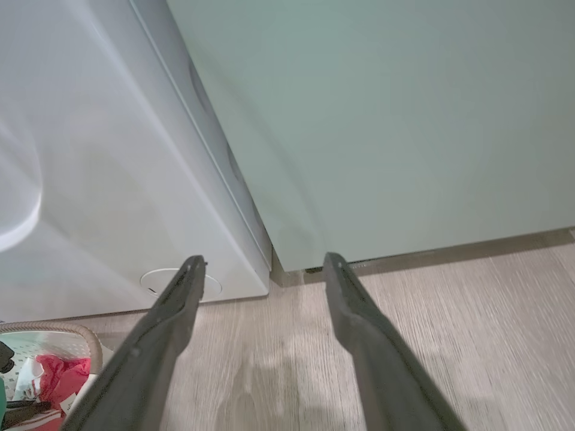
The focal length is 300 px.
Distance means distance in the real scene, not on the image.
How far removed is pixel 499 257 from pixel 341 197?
0.302 metres

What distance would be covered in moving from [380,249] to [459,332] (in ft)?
0.504

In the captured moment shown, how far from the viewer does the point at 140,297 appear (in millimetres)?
414

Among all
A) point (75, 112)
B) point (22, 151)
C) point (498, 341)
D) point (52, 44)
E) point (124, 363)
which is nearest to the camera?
point (124, 363)

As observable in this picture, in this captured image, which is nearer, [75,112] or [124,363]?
[124,363]

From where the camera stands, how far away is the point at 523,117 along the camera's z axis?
221 mm

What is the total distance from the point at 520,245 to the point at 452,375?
0.214 m

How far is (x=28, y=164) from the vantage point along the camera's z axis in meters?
0.229

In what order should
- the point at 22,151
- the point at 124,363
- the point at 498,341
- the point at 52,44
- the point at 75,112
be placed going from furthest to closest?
the point at 498,341 → the point at 22,151 → the point at 75,112 → the point at 52,44 → the point at 124,363

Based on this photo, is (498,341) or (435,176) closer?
(435,176)

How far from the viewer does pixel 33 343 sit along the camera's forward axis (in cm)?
36.1

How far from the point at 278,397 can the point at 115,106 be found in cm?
36.7

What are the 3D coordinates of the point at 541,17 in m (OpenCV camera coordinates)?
(0.144, -0.112, 0.168)

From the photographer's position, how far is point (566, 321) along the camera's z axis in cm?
36.5

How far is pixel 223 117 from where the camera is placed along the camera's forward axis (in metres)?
0.198

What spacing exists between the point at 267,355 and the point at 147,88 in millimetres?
359

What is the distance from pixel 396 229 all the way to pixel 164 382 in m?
0.293

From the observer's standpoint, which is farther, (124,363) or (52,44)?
(52,44)

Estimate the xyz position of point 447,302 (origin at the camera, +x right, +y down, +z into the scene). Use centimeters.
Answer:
(21.3, 11.7, 40.6)

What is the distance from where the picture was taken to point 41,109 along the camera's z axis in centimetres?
17.5

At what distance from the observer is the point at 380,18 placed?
0.161 meters

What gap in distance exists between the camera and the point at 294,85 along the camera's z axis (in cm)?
18.6

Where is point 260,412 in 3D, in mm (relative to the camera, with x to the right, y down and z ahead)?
(-34, 246, 358)
